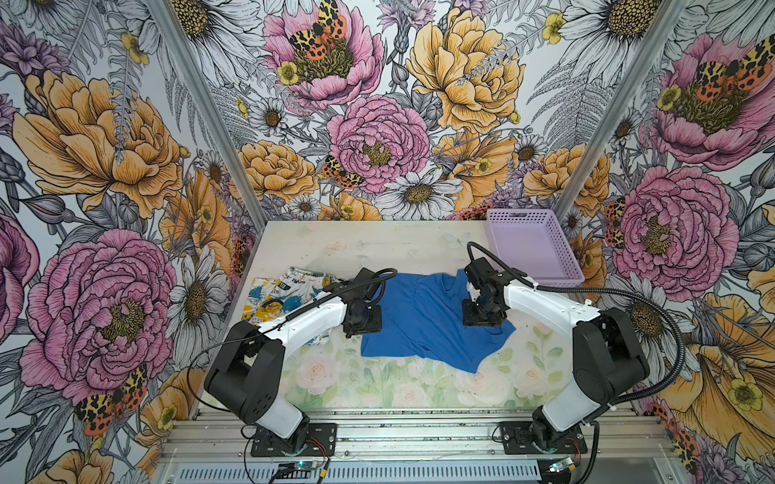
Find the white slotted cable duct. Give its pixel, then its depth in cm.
(177, 472), 71.9 cm
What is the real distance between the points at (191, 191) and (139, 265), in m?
0.260
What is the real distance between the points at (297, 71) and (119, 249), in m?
0.616
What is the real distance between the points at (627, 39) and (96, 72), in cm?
120.0
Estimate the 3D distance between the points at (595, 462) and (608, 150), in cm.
87.7
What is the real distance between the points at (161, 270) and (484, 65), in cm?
98.7
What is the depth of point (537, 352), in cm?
90.2
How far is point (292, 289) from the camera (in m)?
1.004
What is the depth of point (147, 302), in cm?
69.6
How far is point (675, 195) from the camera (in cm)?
74.3
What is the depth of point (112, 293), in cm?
61.2
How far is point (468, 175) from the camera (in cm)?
110.9
